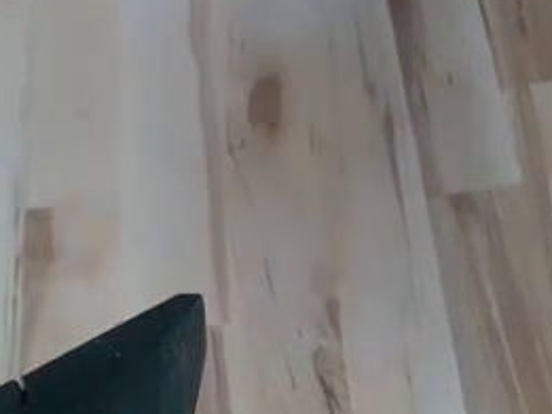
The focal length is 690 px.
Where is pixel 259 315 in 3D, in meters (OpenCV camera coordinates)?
(-0.006, 0.045, 0.287)

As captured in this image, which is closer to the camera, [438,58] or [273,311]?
[273,311]

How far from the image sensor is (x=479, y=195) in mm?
291

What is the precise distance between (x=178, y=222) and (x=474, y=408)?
5.79 inches

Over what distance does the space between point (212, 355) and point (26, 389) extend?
21.2 centimetres

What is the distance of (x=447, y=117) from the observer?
0.31 m

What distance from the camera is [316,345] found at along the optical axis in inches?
10.96

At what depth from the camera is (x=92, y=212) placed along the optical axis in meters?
0.32

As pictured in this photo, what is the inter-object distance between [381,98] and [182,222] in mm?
107

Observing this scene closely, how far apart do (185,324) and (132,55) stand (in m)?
0.27

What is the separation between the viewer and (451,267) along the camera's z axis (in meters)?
0.28

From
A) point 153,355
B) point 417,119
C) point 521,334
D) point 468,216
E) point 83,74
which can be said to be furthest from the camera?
point 83,74

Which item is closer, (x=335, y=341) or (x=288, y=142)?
(x=335, y=341)

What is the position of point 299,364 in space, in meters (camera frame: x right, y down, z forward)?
(0.010, 0.063, 0.277)

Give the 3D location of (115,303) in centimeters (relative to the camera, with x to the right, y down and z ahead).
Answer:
(-6.6, 4.0, 29.8)

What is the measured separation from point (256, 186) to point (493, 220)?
0.10 m

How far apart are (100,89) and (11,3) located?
0.244 ft

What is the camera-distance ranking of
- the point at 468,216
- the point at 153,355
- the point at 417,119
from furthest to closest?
1. the point at 417,119
2. the point at 468,216
3. the point at 153,355

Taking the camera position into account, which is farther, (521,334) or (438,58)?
(438,58)

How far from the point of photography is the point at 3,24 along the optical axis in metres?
0.36

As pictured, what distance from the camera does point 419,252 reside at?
0.938ft

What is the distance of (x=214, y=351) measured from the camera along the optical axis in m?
0.28

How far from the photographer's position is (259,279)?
0.959 ft
